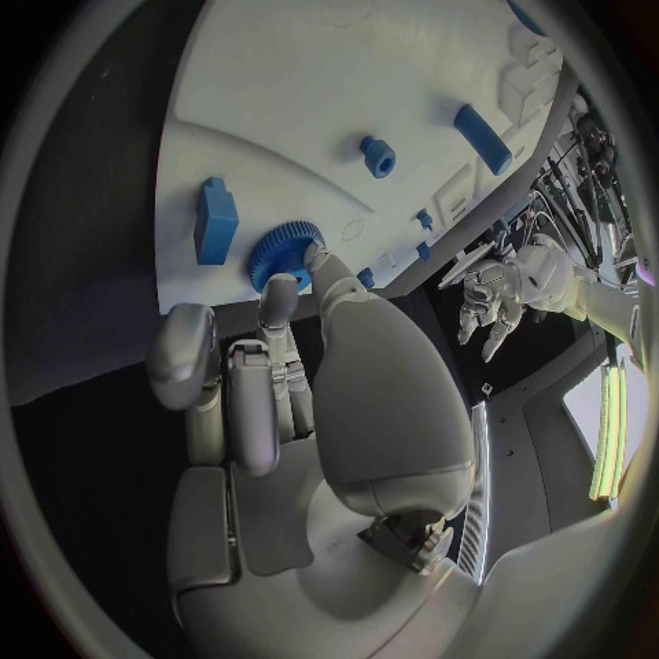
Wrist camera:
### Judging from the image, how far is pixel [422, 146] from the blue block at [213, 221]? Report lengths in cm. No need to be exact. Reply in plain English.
Just about 12 cm.

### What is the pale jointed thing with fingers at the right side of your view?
It is another robot hand, attached to an arm.

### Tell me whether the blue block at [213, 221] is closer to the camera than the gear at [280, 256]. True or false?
True

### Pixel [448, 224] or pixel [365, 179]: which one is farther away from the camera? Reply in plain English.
Pixel [448, 224] is further.

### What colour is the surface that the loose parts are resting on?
White

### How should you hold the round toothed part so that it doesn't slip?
Grip it gently but firmly

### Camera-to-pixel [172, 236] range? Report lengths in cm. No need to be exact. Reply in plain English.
About 7 cm from the camera.

